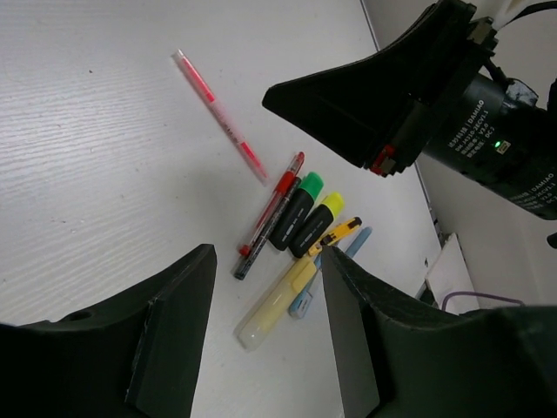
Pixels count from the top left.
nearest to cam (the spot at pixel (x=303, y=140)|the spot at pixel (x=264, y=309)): the spot at pixel (x=264, y=309)
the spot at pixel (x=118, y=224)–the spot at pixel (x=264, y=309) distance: 15.7 centimetres
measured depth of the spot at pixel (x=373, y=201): 52.1 centimetres
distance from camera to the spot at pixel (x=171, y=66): 30.5 centimetres
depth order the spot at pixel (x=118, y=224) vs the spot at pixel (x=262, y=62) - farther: the spot at pixel (x=262, y=62)
